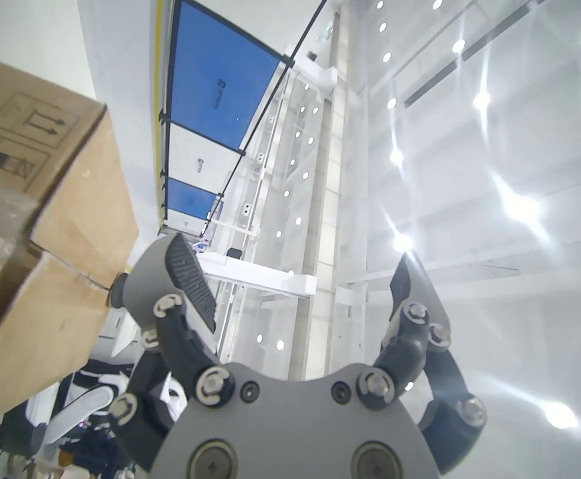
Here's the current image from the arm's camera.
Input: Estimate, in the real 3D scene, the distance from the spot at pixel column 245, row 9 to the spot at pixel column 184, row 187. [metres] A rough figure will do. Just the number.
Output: 3.2
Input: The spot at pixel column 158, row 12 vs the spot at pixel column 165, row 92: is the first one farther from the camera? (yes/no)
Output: No
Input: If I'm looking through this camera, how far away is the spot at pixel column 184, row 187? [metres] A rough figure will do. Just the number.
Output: 4.2
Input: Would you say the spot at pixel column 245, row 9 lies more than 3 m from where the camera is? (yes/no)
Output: No
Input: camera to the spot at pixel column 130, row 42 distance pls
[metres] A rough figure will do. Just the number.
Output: 1.4
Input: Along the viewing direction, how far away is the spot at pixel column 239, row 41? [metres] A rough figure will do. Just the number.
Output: 1.9
